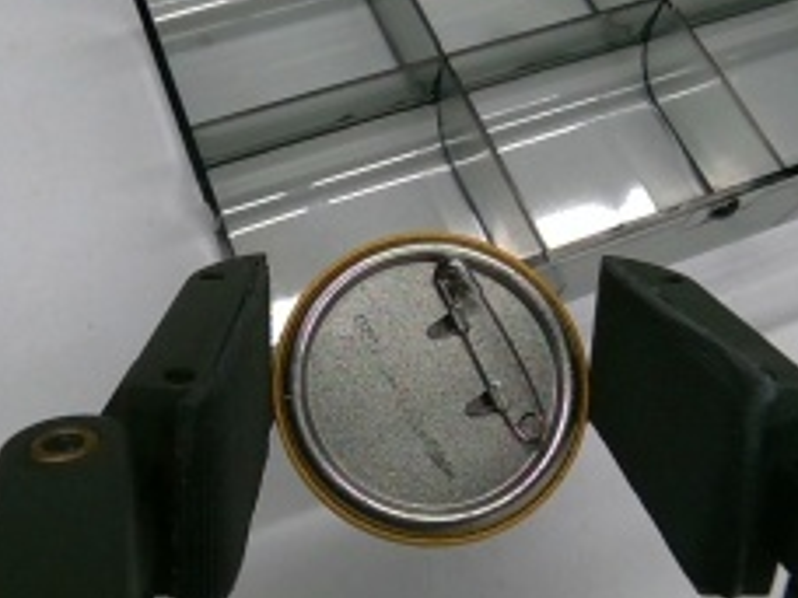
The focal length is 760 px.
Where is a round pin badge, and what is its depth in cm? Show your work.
Pixel: (428, 368)
Edge pixels: (274, 389), (586, 389)
Size in the image = 586 - 274 = 312 px
Real size ≈ 4.0 cm
Depth = focal length * real size / size in the image = 760 * 4.0 / 312 = 9.7 cm
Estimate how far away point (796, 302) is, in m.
0.183
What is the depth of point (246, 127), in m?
0.172
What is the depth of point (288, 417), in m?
0.097
